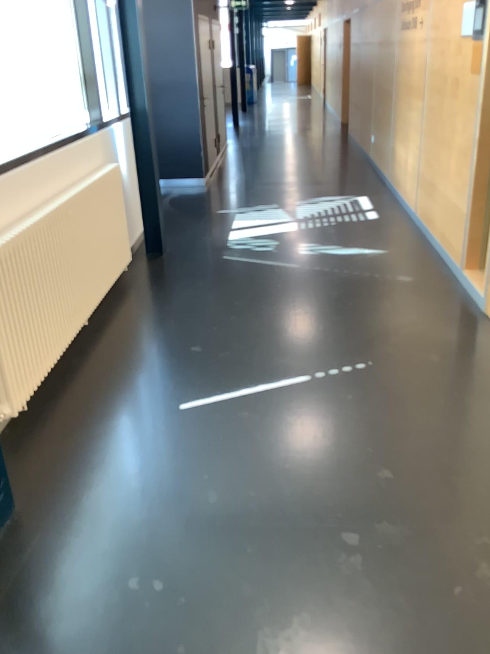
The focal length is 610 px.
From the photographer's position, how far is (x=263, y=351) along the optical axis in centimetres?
344

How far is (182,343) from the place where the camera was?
3577 mm

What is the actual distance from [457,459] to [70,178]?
8.73 ft

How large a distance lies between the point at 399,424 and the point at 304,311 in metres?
1.34

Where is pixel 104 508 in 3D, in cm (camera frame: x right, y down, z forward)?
(-53, 68, 231)

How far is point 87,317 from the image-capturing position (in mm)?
3830

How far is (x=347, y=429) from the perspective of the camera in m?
2.72

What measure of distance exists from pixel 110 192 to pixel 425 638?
11.3 feet

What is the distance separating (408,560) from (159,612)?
32.0 inches

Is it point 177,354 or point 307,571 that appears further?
point 177,354

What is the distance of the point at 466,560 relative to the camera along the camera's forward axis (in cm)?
201

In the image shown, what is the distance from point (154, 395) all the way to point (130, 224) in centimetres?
216

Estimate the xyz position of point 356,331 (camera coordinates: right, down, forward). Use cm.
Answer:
(66, 3, 362)

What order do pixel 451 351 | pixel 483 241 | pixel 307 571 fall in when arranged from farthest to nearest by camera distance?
pixel 483 241, pixel 451 351, pixel 307 571

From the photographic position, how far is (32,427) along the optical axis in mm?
2822

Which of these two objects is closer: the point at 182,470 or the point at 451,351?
the point at 182,470

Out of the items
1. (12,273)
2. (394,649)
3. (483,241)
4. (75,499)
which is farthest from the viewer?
(483,241)

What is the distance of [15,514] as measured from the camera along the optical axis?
7.52 ft

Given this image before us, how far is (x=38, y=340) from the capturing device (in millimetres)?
2964

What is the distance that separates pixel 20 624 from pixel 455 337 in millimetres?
2616

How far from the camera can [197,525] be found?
87.1 inches

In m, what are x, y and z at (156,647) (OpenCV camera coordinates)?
(-0.25, 0.92, 1.77)

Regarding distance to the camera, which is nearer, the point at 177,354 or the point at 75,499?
the point at 75,499
